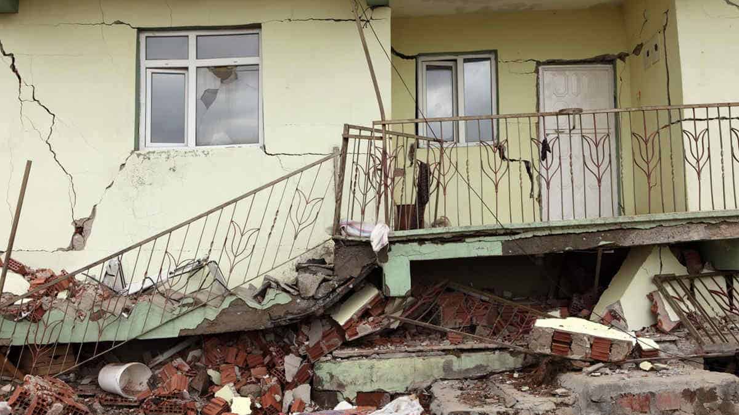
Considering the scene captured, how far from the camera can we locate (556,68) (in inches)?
310

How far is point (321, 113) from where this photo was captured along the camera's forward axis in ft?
22.5

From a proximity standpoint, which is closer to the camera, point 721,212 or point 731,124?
point 721,212

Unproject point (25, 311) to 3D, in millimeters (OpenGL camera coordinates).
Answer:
(-3134, -950, -5813)

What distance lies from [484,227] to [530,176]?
7.69 feet

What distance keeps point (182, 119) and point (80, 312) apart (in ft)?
7.85

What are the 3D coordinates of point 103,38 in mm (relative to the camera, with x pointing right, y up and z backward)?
(-2911, 1853, -6991)

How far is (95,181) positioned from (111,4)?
1970mm

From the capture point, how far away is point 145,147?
23.0 feet

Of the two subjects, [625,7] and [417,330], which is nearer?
[417,330]

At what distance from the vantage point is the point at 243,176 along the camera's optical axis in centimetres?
682

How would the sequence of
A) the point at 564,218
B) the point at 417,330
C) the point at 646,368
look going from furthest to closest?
the point at 564,218 > the point at 417,330 > the point at 646,368

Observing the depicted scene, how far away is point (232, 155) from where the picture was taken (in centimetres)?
686

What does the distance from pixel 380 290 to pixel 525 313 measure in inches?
63.4

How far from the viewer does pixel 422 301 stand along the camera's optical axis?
20.8 ft

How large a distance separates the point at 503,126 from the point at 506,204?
96 centimetres

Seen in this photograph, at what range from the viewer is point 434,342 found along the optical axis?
6.08 m

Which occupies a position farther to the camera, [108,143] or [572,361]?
[108,143]

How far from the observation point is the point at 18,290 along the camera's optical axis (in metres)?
6.14

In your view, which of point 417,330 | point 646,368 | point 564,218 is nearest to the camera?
point 646,368

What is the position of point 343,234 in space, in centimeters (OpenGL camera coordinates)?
(-24, -25, -603)

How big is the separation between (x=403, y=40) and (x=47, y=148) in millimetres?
4262

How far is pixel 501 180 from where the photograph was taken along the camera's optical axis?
7.75 meters
